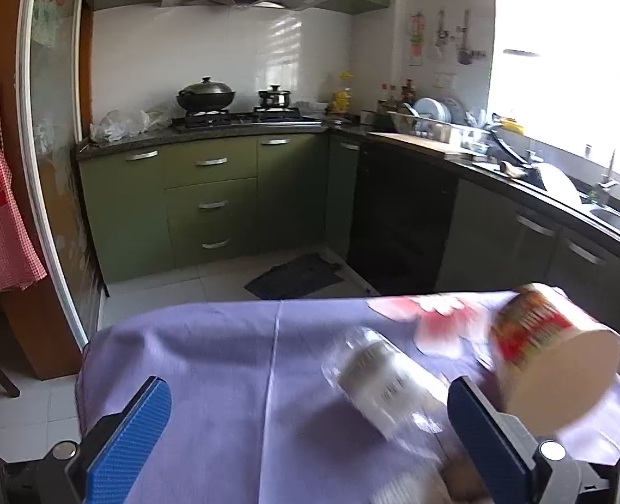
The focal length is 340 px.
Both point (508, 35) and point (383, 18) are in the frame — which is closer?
point (508, 35)

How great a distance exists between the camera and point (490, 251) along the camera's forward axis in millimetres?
952

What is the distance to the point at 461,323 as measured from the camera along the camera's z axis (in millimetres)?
370

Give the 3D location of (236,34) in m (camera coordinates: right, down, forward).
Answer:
(-0.431, -1.329, 1.683)

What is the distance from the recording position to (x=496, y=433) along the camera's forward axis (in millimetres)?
70

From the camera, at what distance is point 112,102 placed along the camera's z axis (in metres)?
1.52

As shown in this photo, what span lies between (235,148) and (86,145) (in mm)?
734

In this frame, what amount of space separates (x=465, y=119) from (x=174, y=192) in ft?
4.71

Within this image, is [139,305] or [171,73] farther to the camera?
[171,73]

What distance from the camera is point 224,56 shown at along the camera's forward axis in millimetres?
1713

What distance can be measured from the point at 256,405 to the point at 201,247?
146.7 cm

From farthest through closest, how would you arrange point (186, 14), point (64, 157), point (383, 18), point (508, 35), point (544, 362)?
point (383, 18) → point (186, 14) → point (508, 35) → point (64, 157) → point (544, 362)

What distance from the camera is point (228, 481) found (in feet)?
0.67

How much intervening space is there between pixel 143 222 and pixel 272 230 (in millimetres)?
677

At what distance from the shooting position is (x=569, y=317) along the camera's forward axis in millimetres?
209

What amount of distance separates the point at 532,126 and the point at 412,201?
2.516 ft

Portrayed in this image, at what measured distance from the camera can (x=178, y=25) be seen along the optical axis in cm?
151.1

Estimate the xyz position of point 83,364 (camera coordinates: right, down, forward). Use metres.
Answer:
(-0.244, 0.114, 0.284)

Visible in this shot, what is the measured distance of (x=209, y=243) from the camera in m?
1.65

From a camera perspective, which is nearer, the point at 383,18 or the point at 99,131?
the point at 99,131

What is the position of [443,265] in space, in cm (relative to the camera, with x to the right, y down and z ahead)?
(48.7, 4.0, 115.7)

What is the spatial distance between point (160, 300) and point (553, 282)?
5.247 feet

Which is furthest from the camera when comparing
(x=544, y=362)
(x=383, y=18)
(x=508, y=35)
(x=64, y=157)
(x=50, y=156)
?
(x=383, y=18)
